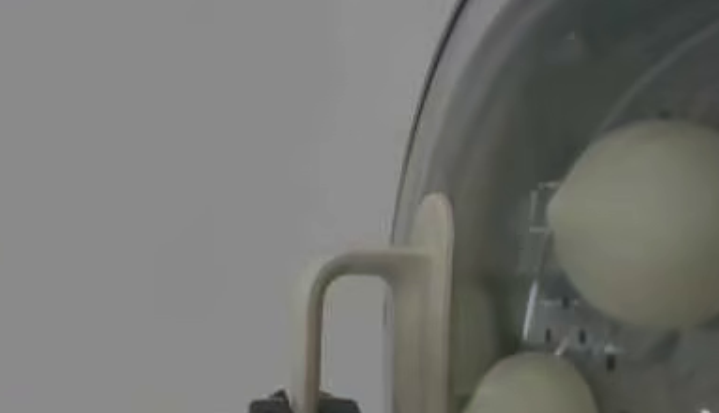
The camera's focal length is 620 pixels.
- In this picture, how far from the camera is the spot at pixel (194,66)? Round it.
- about 20 inches
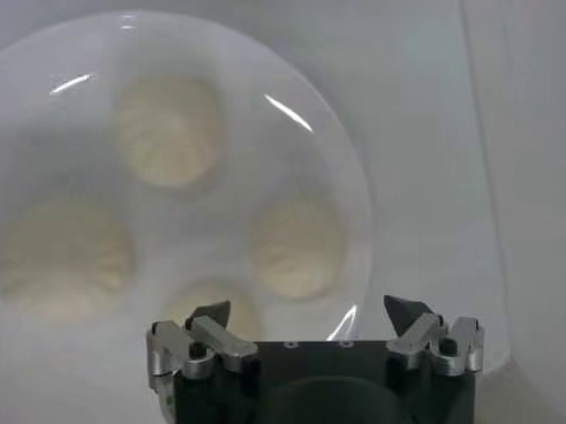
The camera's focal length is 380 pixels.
- In this picture, how far from the camera is the plate located at (324,128)? Round it.
- about 12 inches
